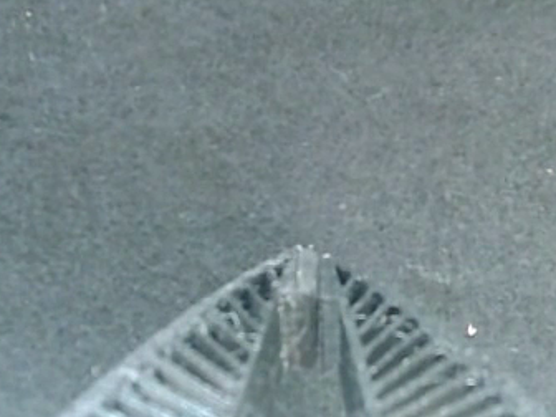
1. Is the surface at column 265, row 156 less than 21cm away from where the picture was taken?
yes
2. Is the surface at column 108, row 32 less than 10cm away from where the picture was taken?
no
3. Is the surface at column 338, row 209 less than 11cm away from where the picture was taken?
no
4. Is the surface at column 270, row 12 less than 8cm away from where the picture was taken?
no
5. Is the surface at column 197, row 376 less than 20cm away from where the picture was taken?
yes
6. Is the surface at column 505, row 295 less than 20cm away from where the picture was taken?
yes
